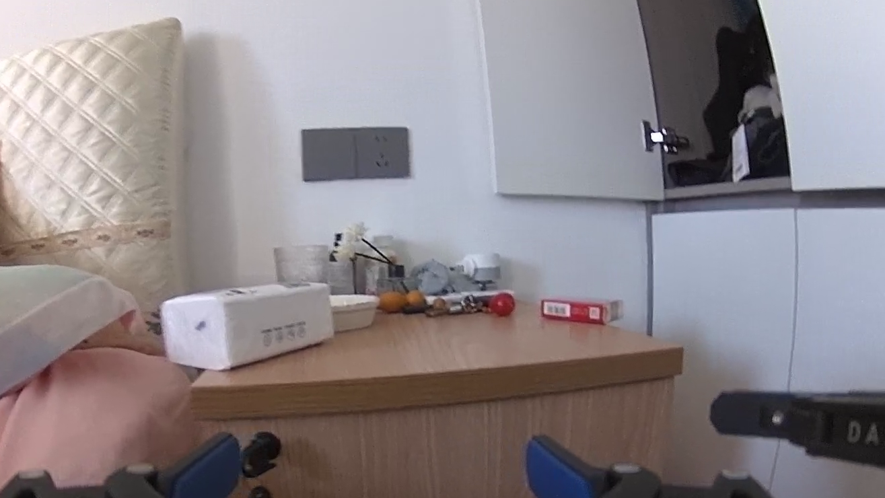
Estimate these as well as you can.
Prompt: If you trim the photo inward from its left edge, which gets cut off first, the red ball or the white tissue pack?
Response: the white tissue pack

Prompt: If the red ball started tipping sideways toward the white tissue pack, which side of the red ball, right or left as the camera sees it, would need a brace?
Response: left

